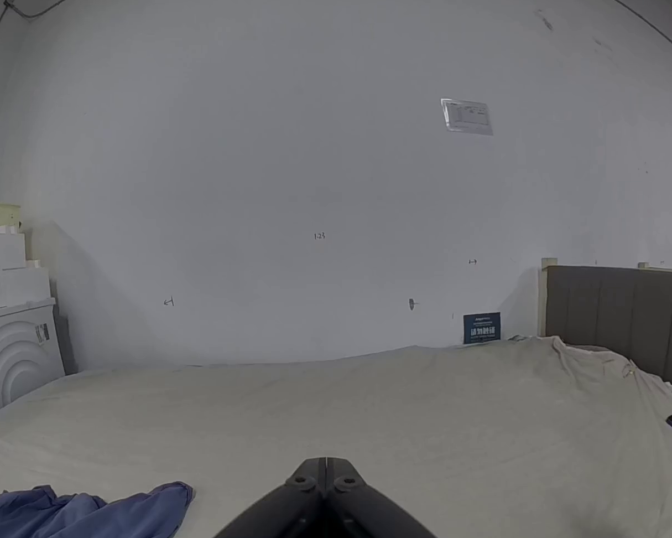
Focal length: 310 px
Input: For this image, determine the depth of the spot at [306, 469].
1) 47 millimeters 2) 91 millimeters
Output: 2
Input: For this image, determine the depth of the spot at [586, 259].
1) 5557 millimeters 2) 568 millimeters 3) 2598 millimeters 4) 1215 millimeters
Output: 4
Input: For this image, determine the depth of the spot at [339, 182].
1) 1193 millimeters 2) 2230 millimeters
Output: 1
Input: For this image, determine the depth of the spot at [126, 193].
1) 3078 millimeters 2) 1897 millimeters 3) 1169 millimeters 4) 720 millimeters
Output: 3
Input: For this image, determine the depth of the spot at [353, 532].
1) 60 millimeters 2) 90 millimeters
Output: 1
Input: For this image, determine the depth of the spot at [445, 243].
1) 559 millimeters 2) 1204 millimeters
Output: 2
